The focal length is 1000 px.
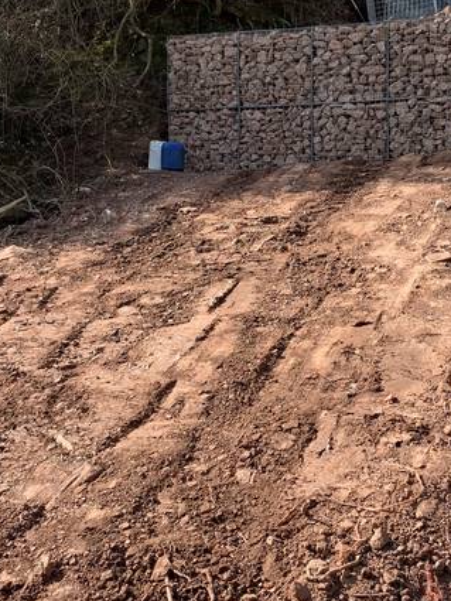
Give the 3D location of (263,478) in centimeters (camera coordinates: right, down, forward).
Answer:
(16, 74, 415)

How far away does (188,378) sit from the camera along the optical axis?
202 inches

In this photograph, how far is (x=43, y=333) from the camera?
598 centimetres

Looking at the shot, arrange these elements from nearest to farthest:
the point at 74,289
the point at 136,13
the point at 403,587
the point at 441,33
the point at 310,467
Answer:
1. the point at 403,587
2. the point at 310,467
3. the point at 74,289
4. the point at 441,33
5. the point at 136,13

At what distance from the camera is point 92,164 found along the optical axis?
29.7 ft

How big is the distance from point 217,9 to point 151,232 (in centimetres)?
417

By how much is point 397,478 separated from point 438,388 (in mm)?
763

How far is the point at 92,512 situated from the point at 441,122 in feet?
17.8

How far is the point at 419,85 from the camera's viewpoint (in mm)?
8449

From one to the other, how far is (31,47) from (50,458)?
17.3 feet

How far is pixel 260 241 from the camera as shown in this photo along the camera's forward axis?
688 cm

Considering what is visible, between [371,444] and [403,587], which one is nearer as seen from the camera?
[403,587]

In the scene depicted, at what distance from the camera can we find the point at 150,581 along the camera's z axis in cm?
361

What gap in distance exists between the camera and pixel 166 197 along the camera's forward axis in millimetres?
8043

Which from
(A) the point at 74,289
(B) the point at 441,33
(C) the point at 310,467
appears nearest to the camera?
(C) the point at 310,467

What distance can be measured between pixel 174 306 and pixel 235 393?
129 cm

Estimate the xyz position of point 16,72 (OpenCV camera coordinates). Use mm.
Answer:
(-1802, -1967, 8801)

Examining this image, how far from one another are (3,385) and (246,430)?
155cm

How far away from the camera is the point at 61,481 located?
4366mm

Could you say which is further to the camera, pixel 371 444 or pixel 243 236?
pixel 243 236

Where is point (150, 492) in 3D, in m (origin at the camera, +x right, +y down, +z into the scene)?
(-0.31, 0.79, 4.14)

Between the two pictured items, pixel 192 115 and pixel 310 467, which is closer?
pixel 310 467

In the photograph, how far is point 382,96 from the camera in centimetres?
860
